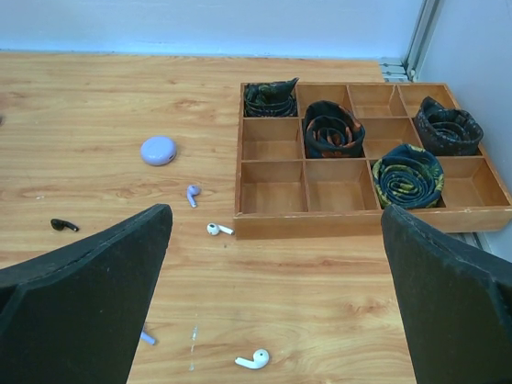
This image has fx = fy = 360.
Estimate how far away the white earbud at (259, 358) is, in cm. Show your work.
Real size ≈ 2.8 cm
Endpoints: (242, 365), (269, 355)
Apparent size = √((269 − 242)² + (365 − 355)²) = 29 px
Depth = focal length × real size ÷ apparent size = 360 × 2.8 ÷ 29 = 34.8 cm
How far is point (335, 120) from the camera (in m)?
0.505
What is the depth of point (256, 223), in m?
0.419
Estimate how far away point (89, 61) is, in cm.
68.5
